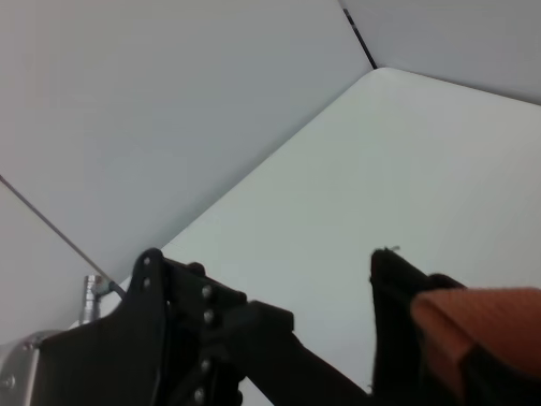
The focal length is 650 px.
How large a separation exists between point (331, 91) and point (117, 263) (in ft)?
1.062

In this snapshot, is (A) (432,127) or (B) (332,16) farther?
(B) (332,16)

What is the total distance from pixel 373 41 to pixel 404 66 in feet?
0.164

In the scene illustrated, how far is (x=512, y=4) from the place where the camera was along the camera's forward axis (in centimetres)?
51.6

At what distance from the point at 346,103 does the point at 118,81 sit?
10.29 inches

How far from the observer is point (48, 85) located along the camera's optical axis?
643 millimetres

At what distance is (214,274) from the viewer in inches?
25.84

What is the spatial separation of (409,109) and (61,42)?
13.92 inches

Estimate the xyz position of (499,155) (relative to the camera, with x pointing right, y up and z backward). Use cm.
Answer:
(20.0, 4.2, -56.1)

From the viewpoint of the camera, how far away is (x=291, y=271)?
596 mm

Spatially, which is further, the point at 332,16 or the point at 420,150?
the point at 332,16

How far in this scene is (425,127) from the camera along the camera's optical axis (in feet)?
2.124

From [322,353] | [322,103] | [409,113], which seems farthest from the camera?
[322,103]

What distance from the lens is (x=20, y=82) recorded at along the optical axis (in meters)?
0.630

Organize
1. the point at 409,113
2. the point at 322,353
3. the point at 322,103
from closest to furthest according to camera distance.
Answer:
the point at 322,353, the point at 409,113, the point at 322,103

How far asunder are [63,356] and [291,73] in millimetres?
552

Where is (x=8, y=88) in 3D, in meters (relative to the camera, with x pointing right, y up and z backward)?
(-0.246, 0.107, -0.627)

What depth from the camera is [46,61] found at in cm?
63.4

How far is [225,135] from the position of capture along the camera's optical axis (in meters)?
0.748

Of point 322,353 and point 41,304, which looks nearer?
point 322,353

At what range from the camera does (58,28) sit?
0.628 metres

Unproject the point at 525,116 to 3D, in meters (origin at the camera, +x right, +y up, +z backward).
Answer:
(0.229, 0.078, -0.581)

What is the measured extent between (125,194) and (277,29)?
24.9 cm
